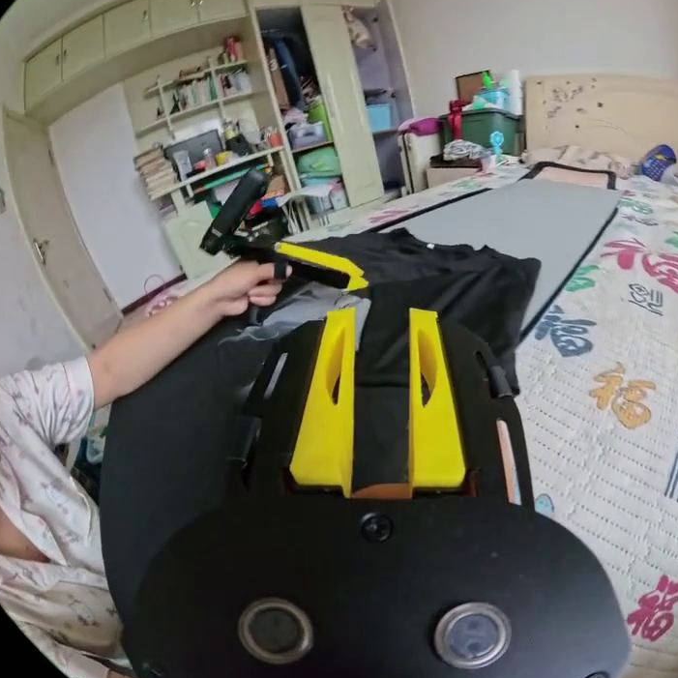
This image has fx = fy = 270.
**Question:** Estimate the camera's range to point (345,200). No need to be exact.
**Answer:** ~3.04 meters.

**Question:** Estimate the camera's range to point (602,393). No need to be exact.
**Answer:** ~0.20 meters.

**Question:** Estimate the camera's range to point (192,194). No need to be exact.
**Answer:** ~2.36 meters.

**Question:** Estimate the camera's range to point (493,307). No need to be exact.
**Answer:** ~0.33 meters.

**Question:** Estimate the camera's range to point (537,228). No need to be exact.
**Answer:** ~0.53 meters.

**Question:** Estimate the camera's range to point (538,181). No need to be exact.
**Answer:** ~0.97 meters.

